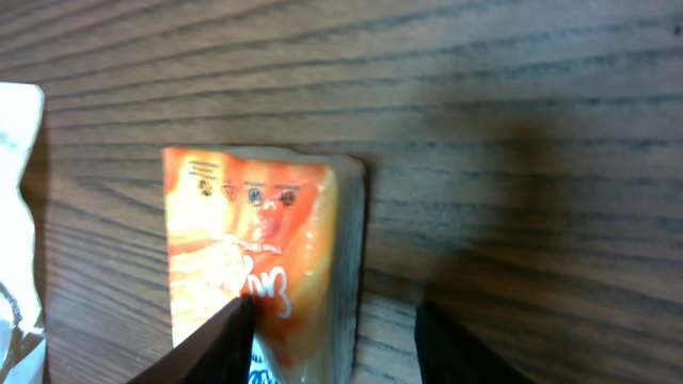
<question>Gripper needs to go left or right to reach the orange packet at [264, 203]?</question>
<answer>left</answer>
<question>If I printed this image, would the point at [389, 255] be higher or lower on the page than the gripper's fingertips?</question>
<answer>higher</answer>
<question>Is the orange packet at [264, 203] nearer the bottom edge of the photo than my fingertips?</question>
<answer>no</answer>
